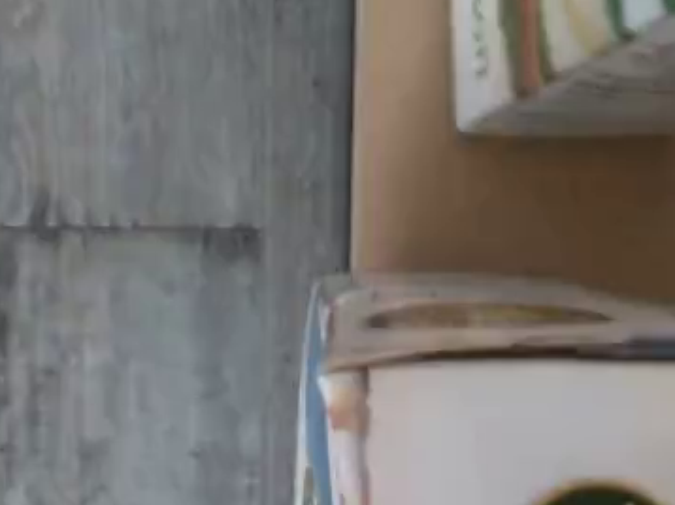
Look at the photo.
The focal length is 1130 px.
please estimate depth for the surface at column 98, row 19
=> 412 millimetres
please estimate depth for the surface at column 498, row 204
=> 338 millimetres
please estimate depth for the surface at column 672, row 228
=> 340 millimetres
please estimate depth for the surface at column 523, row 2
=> 242 millimetres
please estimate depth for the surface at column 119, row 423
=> 411 millimetres
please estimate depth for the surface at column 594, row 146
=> 340 millimetres
